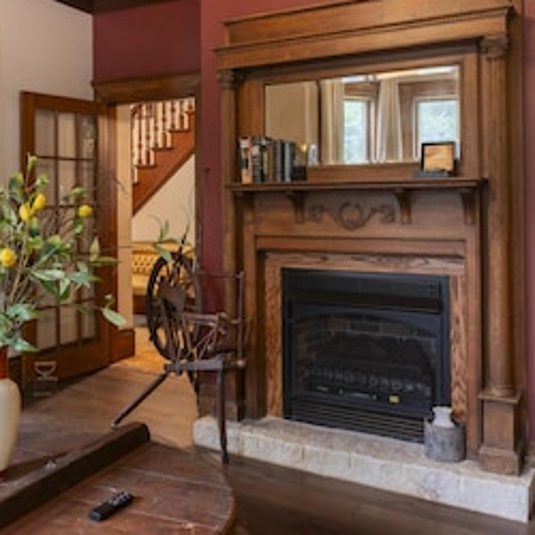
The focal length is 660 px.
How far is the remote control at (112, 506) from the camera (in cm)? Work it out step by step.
Opposite edges: (91, 519), (131, 493)
Physical size across the view ~ 11.2 cm
Apparent size = sqrt((131 - 91)**2 + (519 - 493)**2) = 48 px
Depth = focal length * physical size / apparent size = 660 * 11.2 / 48 = 154.0 cm
